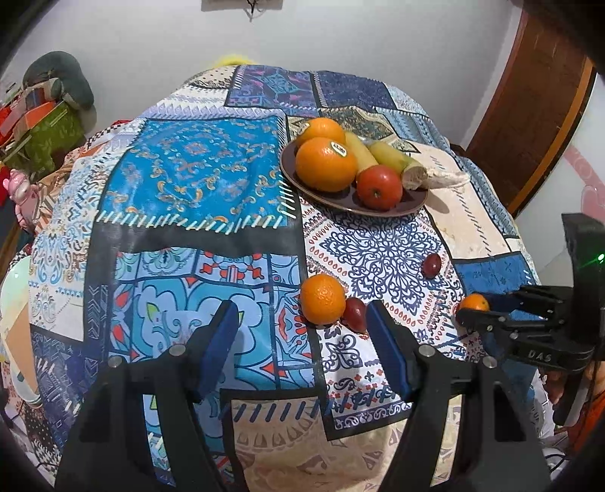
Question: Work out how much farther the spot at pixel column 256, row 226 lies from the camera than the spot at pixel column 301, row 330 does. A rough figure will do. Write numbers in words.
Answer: Forty-seven millimetres.

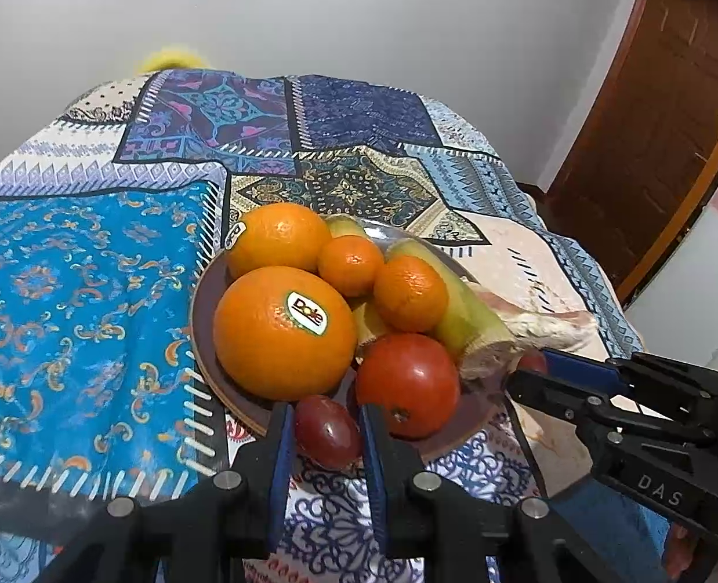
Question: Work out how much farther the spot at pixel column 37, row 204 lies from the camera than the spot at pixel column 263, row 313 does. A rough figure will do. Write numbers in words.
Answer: Seventy-five millimetres.

